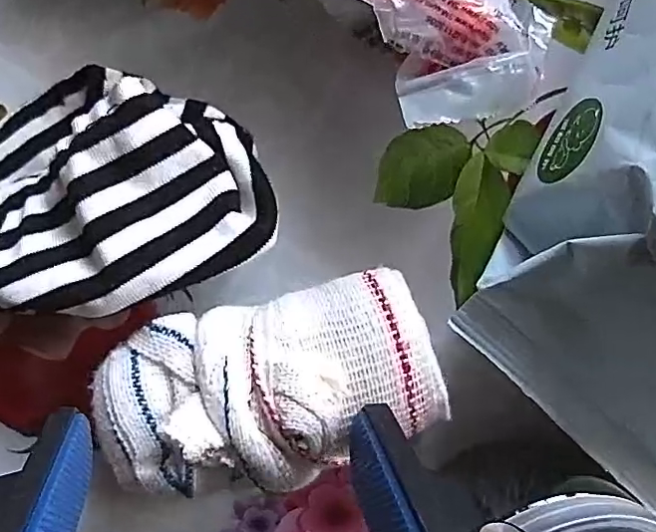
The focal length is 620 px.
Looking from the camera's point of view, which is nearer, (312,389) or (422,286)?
(312,389)

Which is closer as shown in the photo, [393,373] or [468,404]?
[393,373]

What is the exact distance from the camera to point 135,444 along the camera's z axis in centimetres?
12.7

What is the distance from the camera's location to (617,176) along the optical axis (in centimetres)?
11.5

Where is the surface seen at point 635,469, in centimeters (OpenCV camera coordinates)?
(8.3, 5.2, 14.1)

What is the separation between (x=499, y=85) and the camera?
129 mm

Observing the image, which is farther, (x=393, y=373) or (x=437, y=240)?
(x=437, y=240)

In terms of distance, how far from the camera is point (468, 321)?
0.138m

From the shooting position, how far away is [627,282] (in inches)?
4.69

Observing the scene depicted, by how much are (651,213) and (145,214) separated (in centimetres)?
10.6

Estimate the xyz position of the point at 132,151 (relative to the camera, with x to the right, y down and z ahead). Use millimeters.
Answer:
(-44, -26, 132)

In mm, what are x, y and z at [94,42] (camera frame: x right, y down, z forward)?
(-67, -66, 162)

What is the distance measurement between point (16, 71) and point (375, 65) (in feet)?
0.350

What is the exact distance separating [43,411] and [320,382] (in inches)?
3.67

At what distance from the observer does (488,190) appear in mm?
167

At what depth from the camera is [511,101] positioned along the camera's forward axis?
5.19 inches

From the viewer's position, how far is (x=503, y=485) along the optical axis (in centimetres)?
14.4

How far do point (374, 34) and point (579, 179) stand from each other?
0.060 m

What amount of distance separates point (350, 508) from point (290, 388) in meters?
0.065

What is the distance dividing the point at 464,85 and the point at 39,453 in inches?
4.46

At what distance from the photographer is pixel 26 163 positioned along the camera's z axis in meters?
0.139
